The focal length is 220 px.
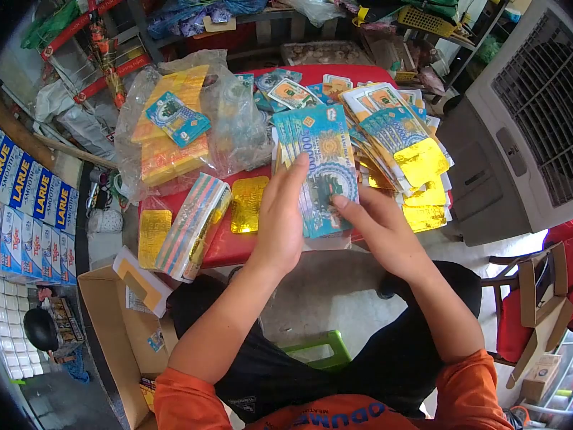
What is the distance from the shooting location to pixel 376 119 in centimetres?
33.0

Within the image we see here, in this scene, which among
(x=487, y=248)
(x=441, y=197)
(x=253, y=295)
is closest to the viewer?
(x=253, y=295)

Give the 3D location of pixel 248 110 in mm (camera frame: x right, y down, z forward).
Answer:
(-72, -190, 367)

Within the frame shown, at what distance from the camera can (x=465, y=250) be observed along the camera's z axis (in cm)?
80.4

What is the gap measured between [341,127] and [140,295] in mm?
646

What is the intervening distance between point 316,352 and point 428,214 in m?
0.656

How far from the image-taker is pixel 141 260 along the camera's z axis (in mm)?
316

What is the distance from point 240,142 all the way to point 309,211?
18.8cm

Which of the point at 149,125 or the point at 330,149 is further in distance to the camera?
the point at 149,125

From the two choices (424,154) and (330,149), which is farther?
(424,154)

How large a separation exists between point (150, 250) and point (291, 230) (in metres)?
0.261

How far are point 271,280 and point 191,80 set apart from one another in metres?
0.418

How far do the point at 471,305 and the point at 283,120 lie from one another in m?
0.502

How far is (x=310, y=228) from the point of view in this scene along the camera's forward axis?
0.252 metres

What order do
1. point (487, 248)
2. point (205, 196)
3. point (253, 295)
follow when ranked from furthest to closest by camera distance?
point (487, 248) > point (205, 196) > point (253, 295)

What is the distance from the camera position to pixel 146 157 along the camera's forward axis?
31.5 centimetres

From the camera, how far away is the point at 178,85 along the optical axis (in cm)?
36.3

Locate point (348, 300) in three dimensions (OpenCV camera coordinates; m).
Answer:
(0.230, 0.324, 0.764)

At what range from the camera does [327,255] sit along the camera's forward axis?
783 mm

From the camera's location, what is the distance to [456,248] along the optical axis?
31.60 inches

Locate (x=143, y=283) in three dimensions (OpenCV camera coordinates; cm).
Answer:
(-40.6, 19.2, 50.6)

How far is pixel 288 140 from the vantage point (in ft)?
0.767

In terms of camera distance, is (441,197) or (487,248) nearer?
(441,197)
